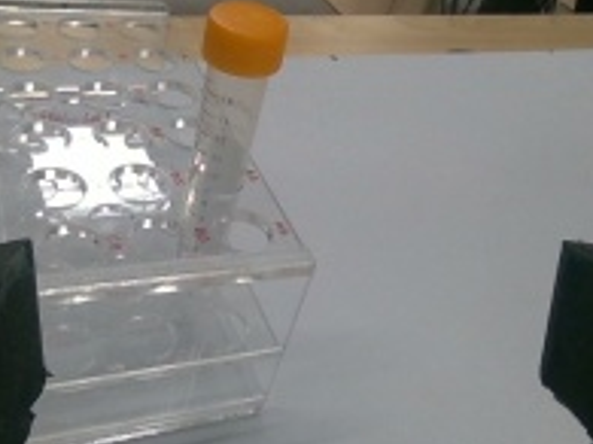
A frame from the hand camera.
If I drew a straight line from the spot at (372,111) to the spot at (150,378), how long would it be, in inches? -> Approximately 10.1 inches
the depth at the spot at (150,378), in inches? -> Approximately 7.4 inches
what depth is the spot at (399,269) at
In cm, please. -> Approximately 30.0 centimetres
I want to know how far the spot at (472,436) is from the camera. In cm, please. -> Approximately 23.9 centimetres
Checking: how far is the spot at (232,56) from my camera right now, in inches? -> Approximately 6.5 inches
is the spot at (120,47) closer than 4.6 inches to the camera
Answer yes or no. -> No
